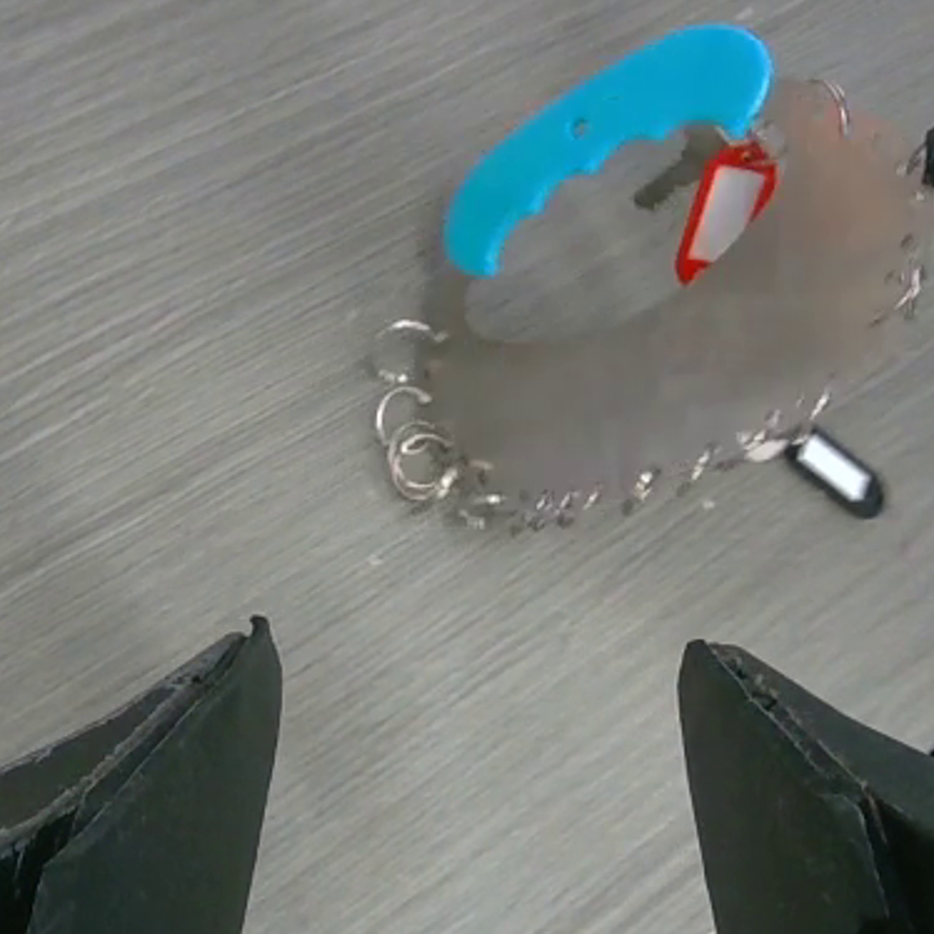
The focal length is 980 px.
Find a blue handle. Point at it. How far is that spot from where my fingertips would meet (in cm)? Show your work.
Where the fingertips would meet: pixel (484, 665), depth: about 14.9 cm
Blue handle: pixel (700, 76), depth: about 26.4 cm
Forward = object depth - fingertip depth = 26.4 - 14.9 = 11.5 cm
Right of the fingertips: about 5.6 cm
Down from the fingertips: about -14.5 cm
Distance = sqrt(forward^2 + right^2 + down^2) = sqrt(11.5^2 + 5.6^2 + (-14.5)^2) = 19.3 cm
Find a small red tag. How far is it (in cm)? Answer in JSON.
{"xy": [740, 178], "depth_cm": 26.3}
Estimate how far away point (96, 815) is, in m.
0.082
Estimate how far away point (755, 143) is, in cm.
26.0
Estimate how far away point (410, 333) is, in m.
0.341
